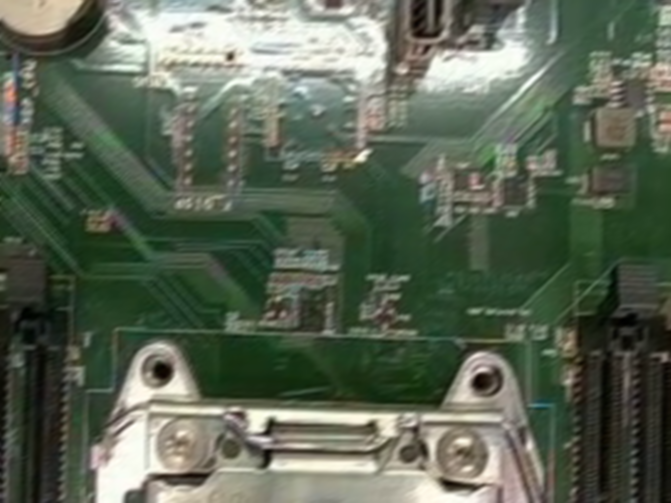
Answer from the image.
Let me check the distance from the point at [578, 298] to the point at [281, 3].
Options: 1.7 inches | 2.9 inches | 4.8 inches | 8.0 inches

2.9 inches

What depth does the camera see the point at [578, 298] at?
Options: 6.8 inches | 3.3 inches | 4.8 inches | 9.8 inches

6.8 inches

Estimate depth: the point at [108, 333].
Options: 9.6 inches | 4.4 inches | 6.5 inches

6.5 inches

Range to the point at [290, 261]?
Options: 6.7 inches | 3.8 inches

6.7 inches

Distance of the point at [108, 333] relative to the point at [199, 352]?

0.6 inches

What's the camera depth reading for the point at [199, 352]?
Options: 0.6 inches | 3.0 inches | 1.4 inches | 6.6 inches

6.6 inches

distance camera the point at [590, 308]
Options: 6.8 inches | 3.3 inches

6.8 inches

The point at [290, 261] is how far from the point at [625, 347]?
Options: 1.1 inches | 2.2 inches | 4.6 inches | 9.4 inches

2.2 inches

